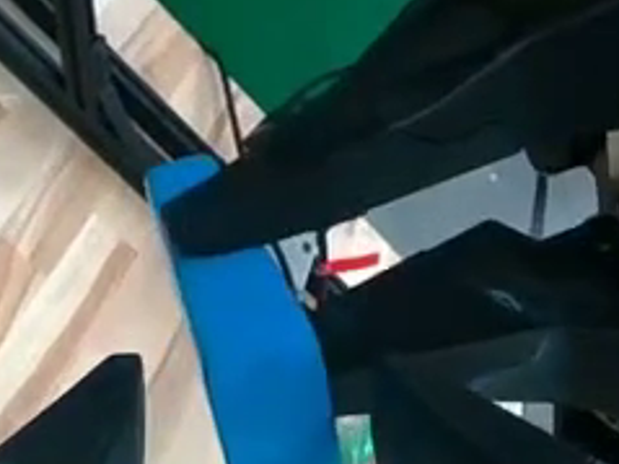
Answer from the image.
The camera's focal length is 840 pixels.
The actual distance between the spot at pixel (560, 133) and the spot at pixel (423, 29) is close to 29 millimetres.
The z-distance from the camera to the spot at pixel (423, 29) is 141 millimetres.
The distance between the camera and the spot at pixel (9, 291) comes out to 497 millimetres.
